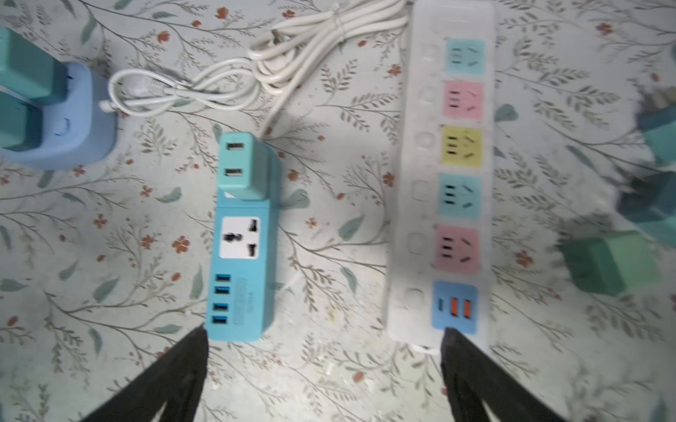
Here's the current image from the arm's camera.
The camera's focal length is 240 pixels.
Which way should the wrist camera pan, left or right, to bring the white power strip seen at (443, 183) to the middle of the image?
right
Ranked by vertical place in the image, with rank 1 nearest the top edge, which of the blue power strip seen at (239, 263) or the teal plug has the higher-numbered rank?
the blue power strip
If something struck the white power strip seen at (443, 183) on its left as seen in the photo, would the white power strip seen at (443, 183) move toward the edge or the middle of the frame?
the edge
